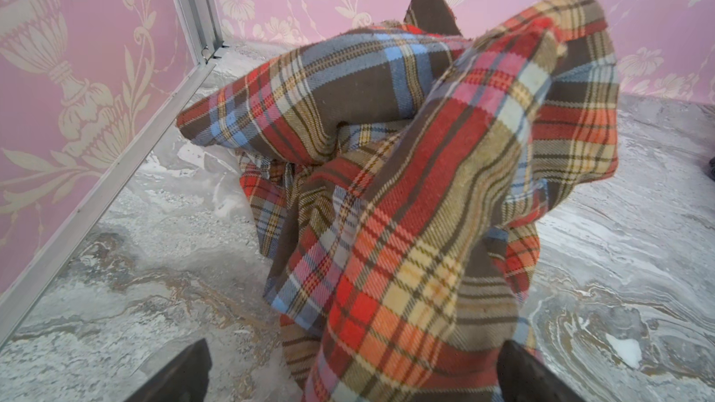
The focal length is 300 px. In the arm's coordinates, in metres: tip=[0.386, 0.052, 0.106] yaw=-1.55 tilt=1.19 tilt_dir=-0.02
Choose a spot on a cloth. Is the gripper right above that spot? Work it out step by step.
Cloth: pixel (419, 186)
Going straight down, the gripper lands at: (351, 360)
Gap right in the image ≈ 0.018 m
Gap up in the image ≈ 0.038 m
Image right, in the arm's axes = (cos(yaw), sin(yaw)) = (cos(-1.55), sin(-1.55)) = (0.021, -1.000)
Image up, in the arm's axes = (-sin(yaw), cos(yaw)) = (1.000, 0.021)
Move = gap right × image right + gap up × image up = 0.018 × (0.021, -1.000) + 0.038 × (1.000, 0.021) = (0.038, -0.017) m
New position = tip + move = (0.386, 0.052) + (0.038, -0.017) = (0.424, 0.035) m
Length of the move = √(0.038² + (-0.017)²) = 0.042 m
Lined up (within 0.02 m)? 0.042 ≥ 0.02, so no
